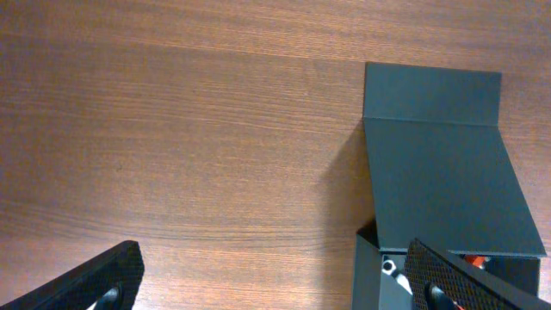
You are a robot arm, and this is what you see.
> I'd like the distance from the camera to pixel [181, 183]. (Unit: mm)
390
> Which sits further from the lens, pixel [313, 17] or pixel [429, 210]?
pixel [313, 17]
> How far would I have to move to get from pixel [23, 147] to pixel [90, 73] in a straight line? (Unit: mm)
136
